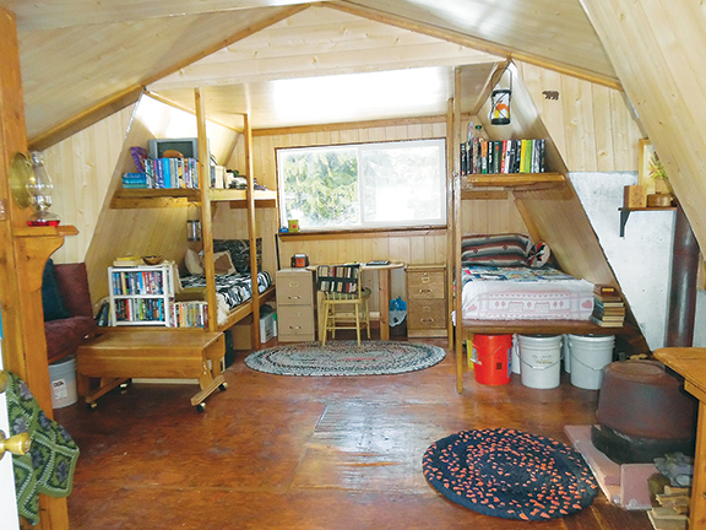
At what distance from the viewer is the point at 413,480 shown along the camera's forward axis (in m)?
2.53

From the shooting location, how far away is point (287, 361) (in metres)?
4.59

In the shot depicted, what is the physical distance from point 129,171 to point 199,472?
2.47 meters

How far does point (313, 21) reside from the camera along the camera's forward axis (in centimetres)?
349

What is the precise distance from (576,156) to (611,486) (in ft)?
6.18

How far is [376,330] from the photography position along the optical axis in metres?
5.69

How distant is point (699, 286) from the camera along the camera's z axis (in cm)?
297

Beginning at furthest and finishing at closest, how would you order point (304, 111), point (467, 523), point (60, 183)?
point (304, 111) > point (60, 183) > point (467, 523)

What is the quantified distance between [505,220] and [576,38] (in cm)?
312

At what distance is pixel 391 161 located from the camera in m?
5.91

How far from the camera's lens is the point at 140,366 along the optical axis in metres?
3.46

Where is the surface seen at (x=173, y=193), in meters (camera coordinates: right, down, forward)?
(-1.34, -0.53, 3.89)

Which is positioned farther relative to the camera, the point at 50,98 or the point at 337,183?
the point at 337,183

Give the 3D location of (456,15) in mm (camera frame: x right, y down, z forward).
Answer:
(582, -1406, 3017)

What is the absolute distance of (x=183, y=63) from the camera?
11.9 feet

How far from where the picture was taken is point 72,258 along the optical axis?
3.78 meters

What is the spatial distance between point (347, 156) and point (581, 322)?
3177 mm

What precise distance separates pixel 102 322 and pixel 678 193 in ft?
12.5

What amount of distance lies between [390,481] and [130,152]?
303 cm

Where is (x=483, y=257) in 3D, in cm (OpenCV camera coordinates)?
(130, -8, 532)

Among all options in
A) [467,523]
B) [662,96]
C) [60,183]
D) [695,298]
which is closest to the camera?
[662,96]

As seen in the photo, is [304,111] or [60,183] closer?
[60,183]

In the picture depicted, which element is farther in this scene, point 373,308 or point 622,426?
point 373,308
